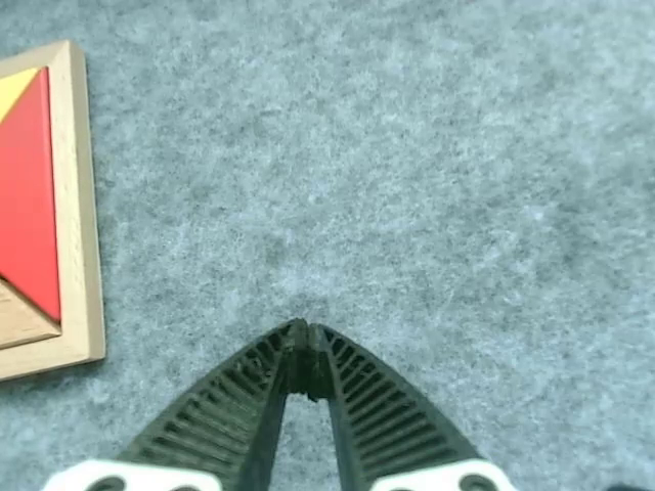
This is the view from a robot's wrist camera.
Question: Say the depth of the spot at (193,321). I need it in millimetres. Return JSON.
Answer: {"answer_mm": 150}

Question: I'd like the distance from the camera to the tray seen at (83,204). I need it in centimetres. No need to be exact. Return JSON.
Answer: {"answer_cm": 16}

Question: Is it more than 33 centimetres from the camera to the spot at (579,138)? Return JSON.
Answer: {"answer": false}

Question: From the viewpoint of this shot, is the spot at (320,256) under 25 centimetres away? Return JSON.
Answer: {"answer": true}

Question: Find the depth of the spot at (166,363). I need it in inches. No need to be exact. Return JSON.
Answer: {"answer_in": 6}

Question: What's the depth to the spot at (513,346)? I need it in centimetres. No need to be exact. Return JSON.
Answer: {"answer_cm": 13}

